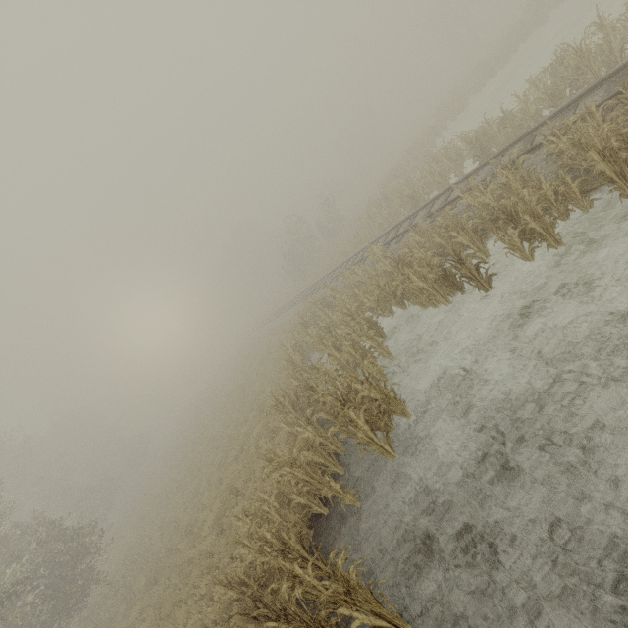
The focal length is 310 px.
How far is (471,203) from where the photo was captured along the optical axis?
10.2m

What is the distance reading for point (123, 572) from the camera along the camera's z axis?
62.1ft

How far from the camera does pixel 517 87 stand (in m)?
21.0

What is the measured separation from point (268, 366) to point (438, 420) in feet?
57.0

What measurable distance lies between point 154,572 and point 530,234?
19.2 metres

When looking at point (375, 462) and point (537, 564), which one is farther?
point (375, 462)

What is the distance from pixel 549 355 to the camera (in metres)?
5.88

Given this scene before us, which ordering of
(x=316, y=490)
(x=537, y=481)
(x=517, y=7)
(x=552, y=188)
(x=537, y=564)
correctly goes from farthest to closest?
(x=517, y=7)
(x=316, y=490)
(x=552, y=188)
(x=537, y=481)
(x=537, y=564)

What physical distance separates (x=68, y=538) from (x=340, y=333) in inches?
747

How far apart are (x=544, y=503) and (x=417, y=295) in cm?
647

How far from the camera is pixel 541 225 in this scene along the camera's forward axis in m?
7.17

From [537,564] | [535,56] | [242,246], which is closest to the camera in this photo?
[537,564]

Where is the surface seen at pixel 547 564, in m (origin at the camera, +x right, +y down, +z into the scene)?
(2.95, 3.18, 3.98)

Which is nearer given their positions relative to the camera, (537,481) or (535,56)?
(537,481)

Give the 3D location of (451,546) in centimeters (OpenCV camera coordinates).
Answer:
(221, 372, 504)

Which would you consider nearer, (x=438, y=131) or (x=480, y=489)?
(x=480, y=489)

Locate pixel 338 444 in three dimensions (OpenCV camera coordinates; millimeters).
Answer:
(687, 3745, 8977)

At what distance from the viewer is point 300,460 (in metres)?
8.06

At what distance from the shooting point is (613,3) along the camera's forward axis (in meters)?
16.6
